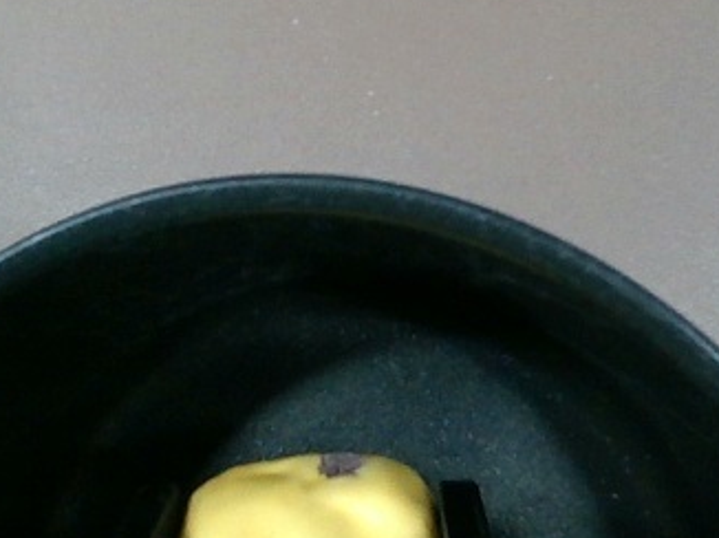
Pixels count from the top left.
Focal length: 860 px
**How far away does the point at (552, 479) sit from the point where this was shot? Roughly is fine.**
7 inches

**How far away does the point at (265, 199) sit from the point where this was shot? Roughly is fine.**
5 inches

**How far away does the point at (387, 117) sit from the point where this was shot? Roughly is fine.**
8 inches

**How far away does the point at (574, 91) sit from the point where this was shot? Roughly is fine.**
8 inches

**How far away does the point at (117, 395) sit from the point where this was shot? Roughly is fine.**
8 inches

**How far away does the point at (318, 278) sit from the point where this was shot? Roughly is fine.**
7 inches

